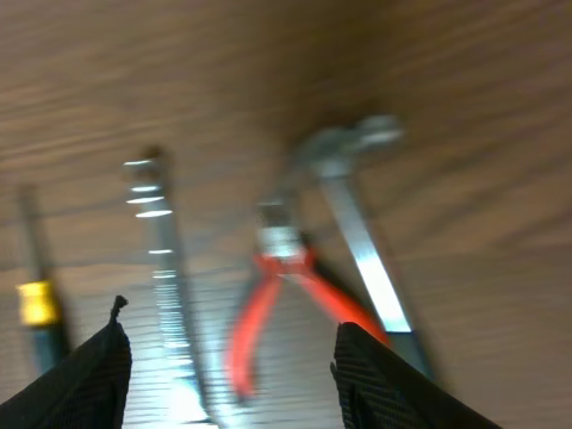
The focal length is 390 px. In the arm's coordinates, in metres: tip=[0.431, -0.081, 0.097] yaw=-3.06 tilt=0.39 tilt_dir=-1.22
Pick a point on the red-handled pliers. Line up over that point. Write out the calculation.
Red-handled pliers: at (285, 260)
Spot straight below the gripper: (254, 270)
Gap right in the image ≈ 0.017 m
Gap up in the image ≈ 0.006 m
Image right, in the arm's axes = (cos(yaw), sin(yaw)) = (cos(-3.06), sin(-3.06)) = (-0.997, -0.082)
Image up, in the arm's axes = (-sin(yaw), cos(yaw)) = (0.082, -0.997)
Move = gap right × image right + gap up × image up = 0.017 × (-0.997, -0.082) + 0.006 × (0.082, -0.997) = (-0.016, -0.007) m
Target = tip + move = (0.431, -0.081) + (-0.016, -0.007) = (0.415, -0.088) m
Length of the move = √((-0.016)² + (-0.007)²) = 0.017 m
Lined up before the move (within 0.02 m)? 0.017 < 0.02, so yes
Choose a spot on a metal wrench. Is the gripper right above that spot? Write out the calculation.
Metal wrench: at (187, 406)
Spot straight below the gripper: (254, 270)
Gap right in the image ≈ -0.036 m
Gap up in the image ≈ -0.078 m
Image right, in the arm's axes = (cos(yaw), sin(yaw)) = (cos(-3.06), sin(-3.06)) = (-0.997, -0.082)
Image up, in the arm's axes = (-sin(yaw), cos(yaw)) = (0.082, -0.997)
Move = gap right × image right + gap up × image up = -0.036 × (-0.997, -0.082) + (-0.078) × (0.082, -0.997) = (0.029, 0.081) m
Target = tip + move = (0.431, -0.081) + (0.029, 0.081) = (0.460, 0.000) m
Length of the move = √(0.029² + 0.081²) = 0.086 m
Lined up (within 0.02 m)? 0.086 ≥ 0.02, so no
